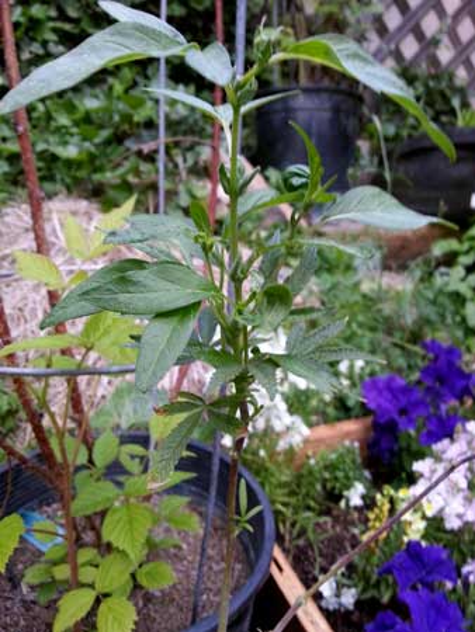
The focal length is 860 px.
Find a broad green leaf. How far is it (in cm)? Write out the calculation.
Pixel: (363, 73)
Edges: (304, 40), (454, 149)
Apparent span = √((454 - 304)² + (149 - 40)²) = 185 px
True span ≈ 12.8 cm
Depth = focal length × true span / apparent span = 860 × 12.8 / 185 = 59.5 cm
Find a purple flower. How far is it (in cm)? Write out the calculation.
Pixel: (420, 566)
Edges: (380, 569), (454, 565)
Apparent span = √((454 - 380)² + (569 - 565)²) = 74 px
True span ≈ 7.2 cm
Depth = focal length × true span / apparent span = 860 × 7.2 / 74 = 83.7 cm
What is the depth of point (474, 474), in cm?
93.7
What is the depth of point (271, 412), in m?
0.994
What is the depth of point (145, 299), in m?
0.603
